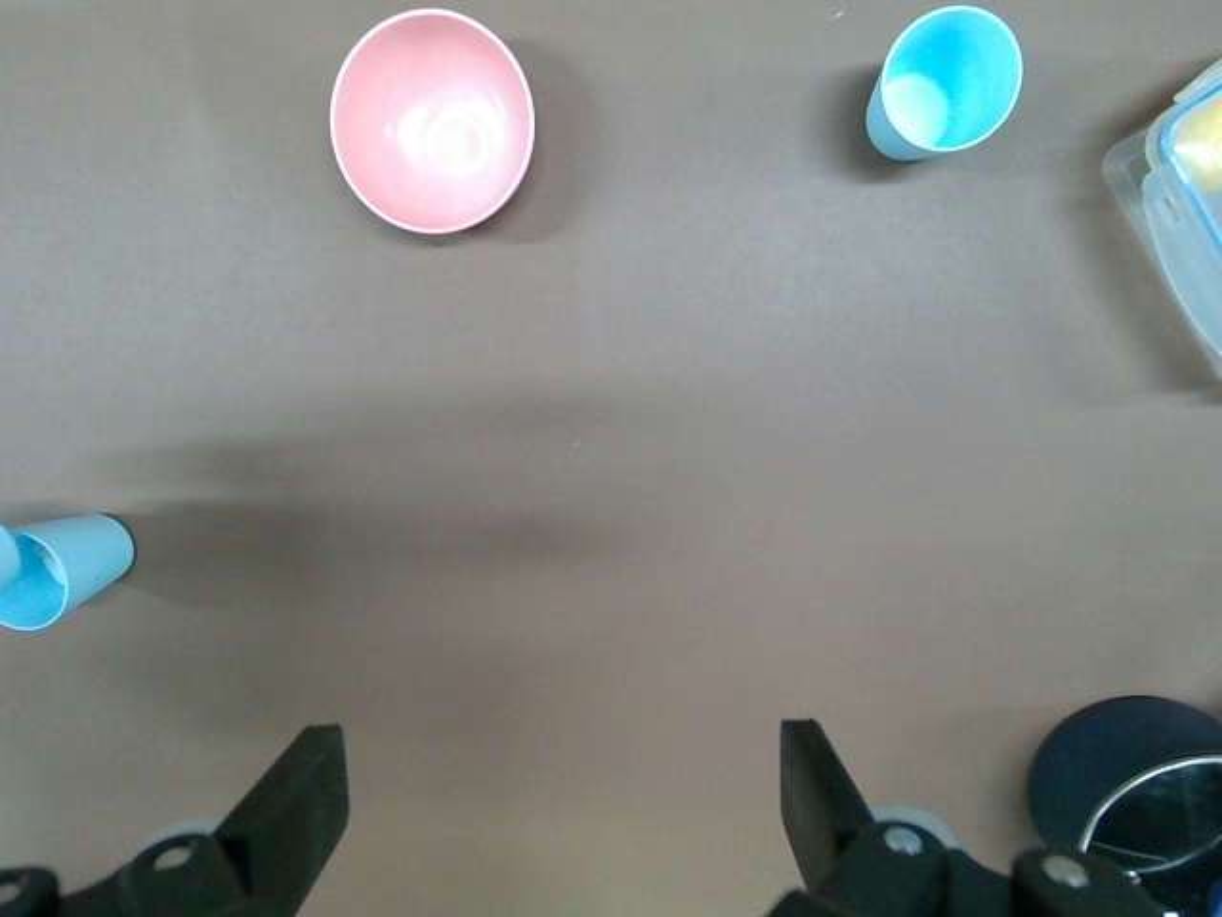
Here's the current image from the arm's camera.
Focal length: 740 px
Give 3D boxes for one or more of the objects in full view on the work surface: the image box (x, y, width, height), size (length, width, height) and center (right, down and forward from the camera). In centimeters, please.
pink bowl: [330, 10, 205, 223]; [13.3, 12.9, 3.8]; [-11.7, -22.4, 49.8] cm

